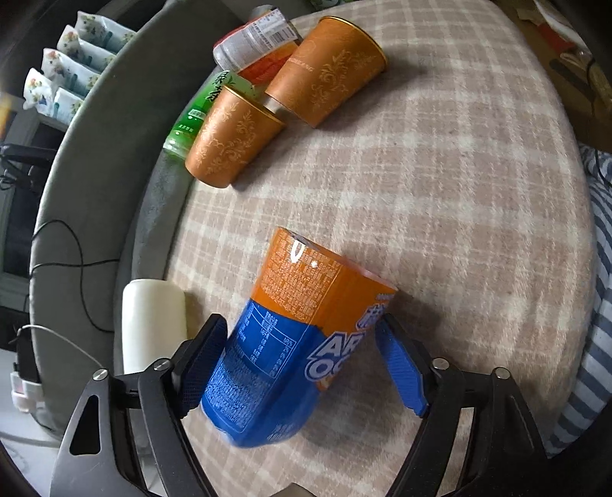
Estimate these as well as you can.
1. Point to the blue-and-orange bottle, then give the depth in centimeters.
x=291, y=337, 8.6 centimetres
2. Tell me how far into the scene pixel x=417, y=213 sits, measured from the camera. Reply in plain English.
12.7 centimetres, roughly.
3. depth check: pixel x=499, y=237 vs pixel x=147, y=151, which is farther
Reply in plain English.
Pixel x=147, y=151 is the farther one.
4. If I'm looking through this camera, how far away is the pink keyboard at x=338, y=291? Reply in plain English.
I don't see the pink keyboard anywhere in the frame.
